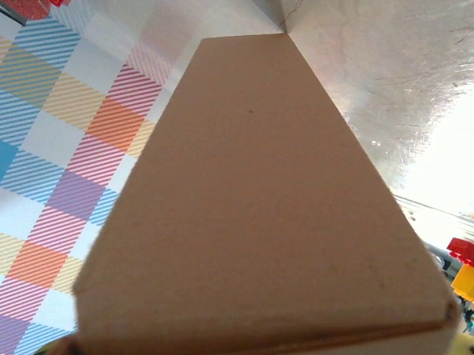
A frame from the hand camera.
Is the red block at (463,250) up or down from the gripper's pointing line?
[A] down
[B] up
A
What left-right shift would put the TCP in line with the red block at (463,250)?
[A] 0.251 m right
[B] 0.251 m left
A
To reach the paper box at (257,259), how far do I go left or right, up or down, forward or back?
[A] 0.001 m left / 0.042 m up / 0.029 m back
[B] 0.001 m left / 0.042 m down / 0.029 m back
A
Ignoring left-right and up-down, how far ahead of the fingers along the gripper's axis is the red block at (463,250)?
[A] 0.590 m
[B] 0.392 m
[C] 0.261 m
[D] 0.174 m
C
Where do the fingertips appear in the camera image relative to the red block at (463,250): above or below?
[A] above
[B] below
B
